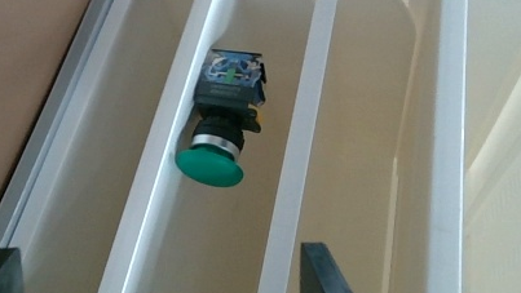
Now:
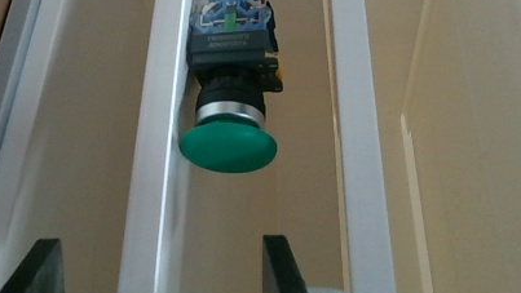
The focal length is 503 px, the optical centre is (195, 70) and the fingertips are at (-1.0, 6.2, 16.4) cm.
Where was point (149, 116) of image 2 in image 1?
[153, 139]
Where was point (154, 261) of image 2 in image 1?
[134, 244]
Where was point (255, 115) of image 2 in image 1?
[232, 149]
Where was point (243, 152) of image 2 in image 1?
[217, 174]
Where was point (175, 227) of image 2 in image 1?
[161, 218]
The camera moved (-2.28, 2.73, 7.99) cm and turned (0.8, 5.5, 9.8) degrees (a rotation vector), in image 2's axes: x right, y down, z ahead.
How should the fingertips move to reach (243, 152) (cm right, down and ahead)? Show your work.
Match in image 1: (217, 174)
Lens distortion: small
With the camera's turn undone = (217, 174) rotated by (-0.8, -5.5, -9.8) degrees = (187, 180)
Parallax in x = 187 − 243 = -56 px
Pixels from centre = 187 − 195 = -8 px
Depth = (focal length × move right − pixels from centre × move ahead) ÷ parallax = (503 × (-2.28) − (-8) × 7.99) ÷ (-56) = (-1146.84 − (-63.92)) ÷ (-56) = -1082.92 ÷ (-56) = 19.3 cm
Right of the camera = (x − centre x) × depth ÷ focal length = (243 − 195) × 19.3 ÷ 503 = 1.8 cm
Down from the camera = (y − centre y) × depth ÷ focal length = (152 − 70) × 19.3 ÷ 503 = 3.1 cm
From the fingertips = (right, down, depth) − fingertips = (1.8, 3.1, 19.3) − (-1.0, 6.2, 16.4) = (2.8, -3.1, 2.9) cm
Would the fingertips close on that exact spot? no
